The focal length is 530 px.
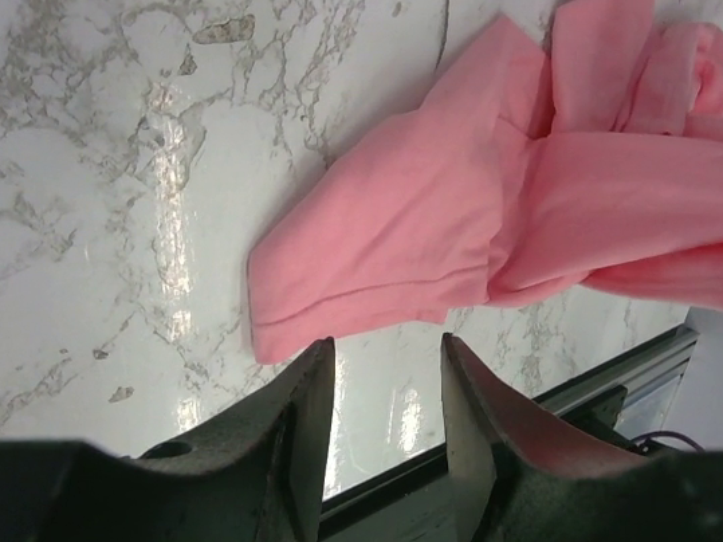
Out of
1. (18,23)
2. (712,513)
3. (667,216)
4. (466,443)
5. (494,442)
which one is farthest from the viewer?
(667,216)

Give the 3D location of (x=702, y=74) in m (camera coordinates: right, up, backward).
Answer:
(0.255, 0.148, -0.379)

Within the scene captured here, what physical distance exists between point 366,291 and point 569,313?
26.3cm

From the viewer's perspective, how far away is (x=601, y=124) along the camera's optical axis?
329mm

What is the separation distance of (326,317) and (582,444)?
217 millimetres

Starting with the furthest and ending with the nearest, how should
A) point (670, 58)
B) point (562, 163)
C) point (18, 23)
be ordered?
point (670, 58)
point (562, 163)
point (18, 23)

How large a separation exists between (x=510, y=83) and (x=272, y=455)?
270mm

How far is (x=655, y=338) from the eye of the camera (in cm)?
65.3

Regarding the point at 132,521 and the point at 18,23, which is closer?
the point at 132,521

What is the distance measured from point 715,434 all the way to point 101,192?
2.846 feet

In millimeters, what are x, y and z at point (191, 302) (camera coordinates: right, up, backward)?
(-80, -15, -251)

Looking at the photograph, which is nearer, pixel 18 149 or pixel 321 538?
pixel 18 149

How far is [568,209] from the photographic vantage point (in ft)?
1.044

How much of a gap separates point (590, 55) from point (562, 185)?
0.080m

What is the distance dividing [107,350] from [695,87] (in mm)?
425

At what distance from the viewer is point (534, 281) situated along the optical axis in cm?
32.9

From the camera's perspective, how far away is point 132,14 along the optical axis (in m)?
0.193

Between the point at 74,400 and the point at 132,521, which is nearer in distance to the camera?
the point at 132,521

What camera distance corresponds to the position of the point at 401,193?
266 mm

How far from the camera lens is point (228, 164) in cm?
23.5

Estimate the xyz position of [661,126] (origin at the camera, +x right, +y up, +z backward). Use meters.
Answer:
(0.202, 0.097, -0.342)

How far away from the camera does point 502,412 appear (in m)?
0.090

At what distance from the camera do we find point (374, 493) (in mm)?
410
